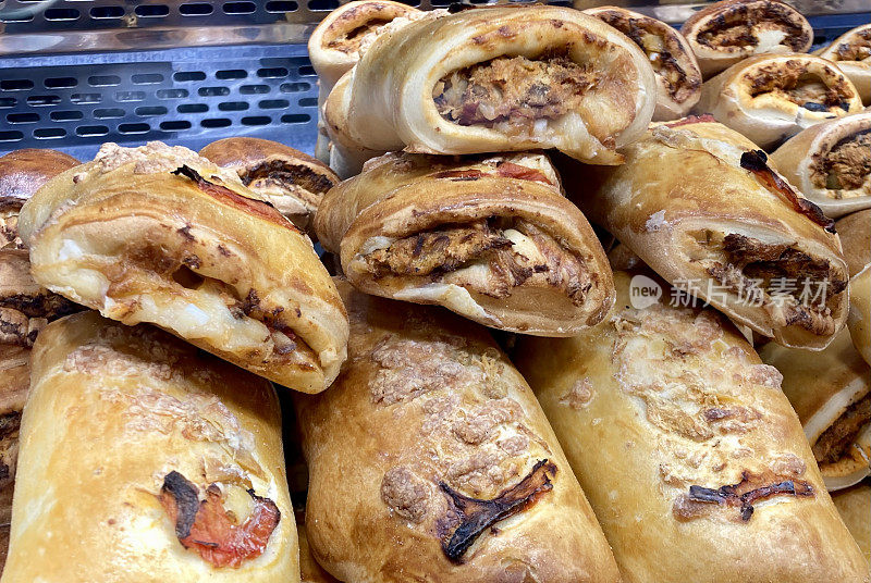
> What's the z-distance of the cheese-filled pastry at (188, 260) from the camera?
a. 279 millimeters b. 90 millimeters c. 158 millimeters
a. 279 millimeters
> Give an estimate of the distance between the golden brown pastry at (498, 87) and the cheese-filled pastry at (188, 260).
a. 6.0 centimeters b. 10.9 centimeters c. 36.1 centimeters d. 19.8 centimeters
b. 10.9 centimeters
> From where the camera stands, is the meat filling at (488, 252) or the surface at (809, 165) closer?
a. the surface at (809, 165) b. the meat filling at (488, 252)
b. the meat filling at (488, 252)
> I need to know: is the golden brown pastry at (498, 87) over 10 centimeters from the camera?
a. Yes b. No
a. Yes
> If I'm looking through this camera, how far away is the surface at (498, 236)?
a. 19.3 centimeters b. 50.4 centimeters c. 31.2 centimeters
c. 31.2 centimeters
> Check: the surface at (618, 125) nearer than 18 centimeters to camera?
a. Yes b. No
b. No
